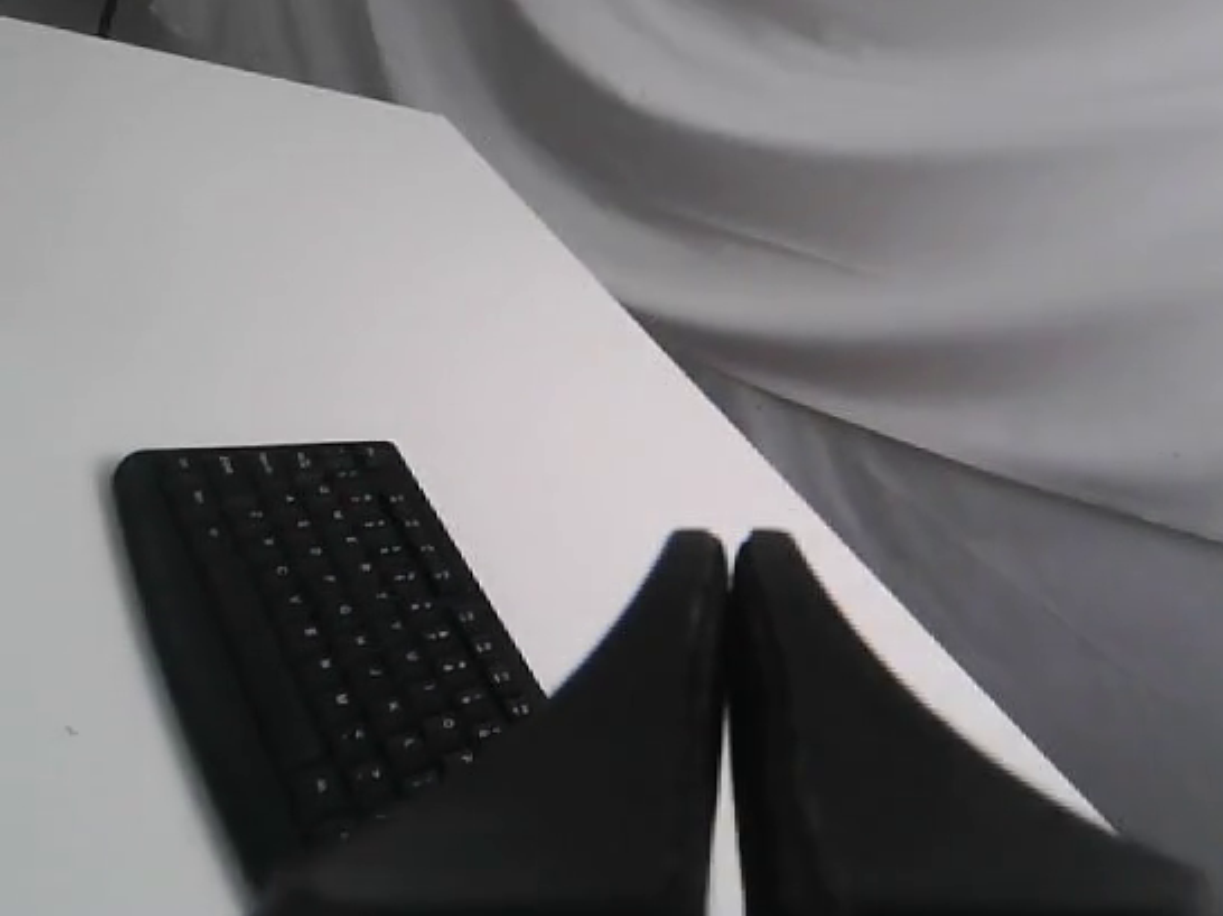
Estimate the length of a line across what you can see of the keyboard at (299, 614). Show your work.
Real size ~ 15.3 cm
Edges: (168, 683), (448, 537)
Size in the image = sqrt((448 - 168)**2 + (683 - 537)**2) = 316 px
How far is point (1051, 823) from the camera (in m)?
0.063
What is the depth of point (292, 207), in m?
0.847
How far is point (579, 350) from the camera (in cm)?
87.4
